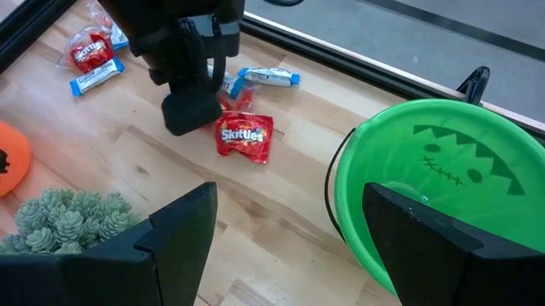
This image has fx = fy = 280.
Input: camera to the spot at <349, 47> distance pls
Output: 143.9 centimeters
Input: Tell me if the spot at <31, 23> is nearer to the camera than 130 centimeters. True or false?
Output: true
Input: What's the spatial distance between the spot at <174, 48> and the spot at <524, 207>?
Output: 35.1 centimeters
Input: Checking: how far is the spot at <31, 23> from the spot at <487, 56>?
Output: 172.2 centimeters
Input: Which one is closer up, the spot at <524, 207> or the spot at <487, 56>?
Output: the spot at <524, 207>
Input: the depth at the spot at <15, 121>?
Output: 45.9 centimeters
Input: Tell me the distance from the camera to the spot at <174, 48>.
Output: 28.7 centimeters
Input: Please report the distance between the lens and the spot at <524, 21>.
Output: 138.5 centimeters
